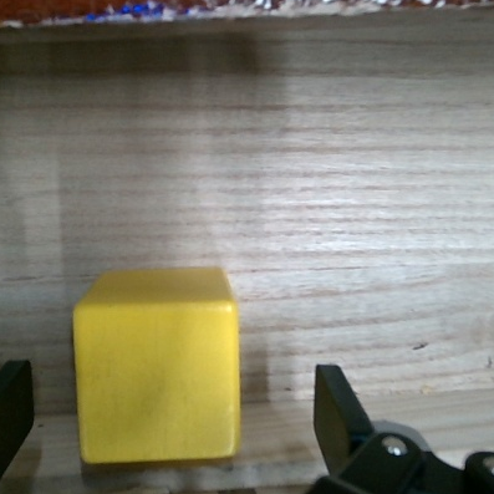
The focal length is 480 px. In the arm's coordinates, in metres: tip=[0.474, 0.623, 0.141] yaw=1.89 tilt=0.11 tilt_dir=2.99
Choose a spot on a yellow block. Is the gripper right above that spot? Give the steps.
Yellow block: at (157, 365)
Going straight down, the gripper lands at: (178, 376)
Error right in the picture ≈ -0.007 m
Error up in the picture ≈ 0.009 m
Picture right, in the arm's axes = (cos(yaw), sin(yaw)) = (cos(1.89), sin(1.89)) = (-0.314, 0.949)
Picture up, in the arm's axes = (-sin(yaw), cos(yaw)) = (-0.949, -0.314)
Move = error right × picture right + error up × picture up = -0.007 × (-0.314, 0.949) + 0.009 × (-0.949, -0.314) = (-0.006, -0.009) m
Goal = tip + move = (0.474, 0.623) + (-0.006, -0.009) = (0.468, 0.614) m
Distance to move = √((-0.006)² + (-0.009)²) = 0.011 m
Lined up (within 0.02 m)? 0.011 < 0.02, so yes
